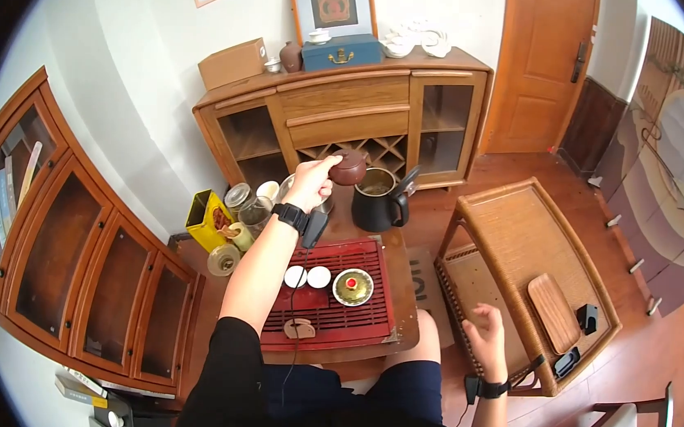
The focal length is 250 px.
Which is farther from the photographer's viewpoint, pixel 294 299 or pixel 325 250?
pixel 325 250

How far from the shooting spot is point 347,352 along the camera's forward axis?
0.51 meters

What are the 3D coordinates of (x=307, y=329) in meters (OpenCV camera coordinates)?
(-0.076, 0.249, 0.499)

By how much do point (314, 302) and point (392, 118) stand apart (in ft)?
3.03

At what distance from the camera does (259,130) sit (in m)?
1.37

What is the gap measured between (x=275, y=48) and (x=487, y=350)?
1.44 metres

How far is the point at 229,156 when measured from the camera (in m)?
1.19

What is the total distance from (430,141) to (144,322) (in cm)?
221.4

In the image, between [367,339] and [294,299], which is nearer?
[367,339]

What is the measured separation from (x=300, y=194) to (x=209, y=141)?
90.7cm

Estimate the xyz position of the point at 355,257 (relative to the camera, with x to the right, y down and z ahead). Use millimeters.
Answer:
(34, 109, 622)

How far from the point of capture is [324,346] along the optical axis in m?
0.50

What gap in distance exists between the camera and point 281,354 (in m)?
0.49

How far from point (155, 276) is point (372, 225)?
1136mm

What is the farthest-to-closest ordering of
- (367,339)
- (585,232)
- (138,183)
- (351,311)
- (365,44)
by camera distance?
1. (585,232)
2. (138,183)
3. (365,44)
4. (351,311)
5. (367,339)

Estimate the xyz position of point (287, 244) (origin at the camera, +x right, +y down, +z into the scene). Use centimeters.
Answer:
(-9.5, 5.4, 42.7)

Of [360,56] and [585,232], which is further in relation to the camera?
[585,232]

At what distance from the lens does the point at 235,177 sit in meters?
1.29

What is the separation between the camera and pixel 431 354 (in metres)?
0.61

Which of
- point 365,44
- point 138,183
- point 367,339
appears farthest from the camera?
point 138,183

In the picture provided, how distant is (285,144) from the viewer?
118.7 cm

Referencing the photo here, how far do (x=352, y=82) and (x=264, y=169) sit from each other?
849mm

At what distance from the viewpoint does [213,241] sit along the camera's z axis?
64.7 cm
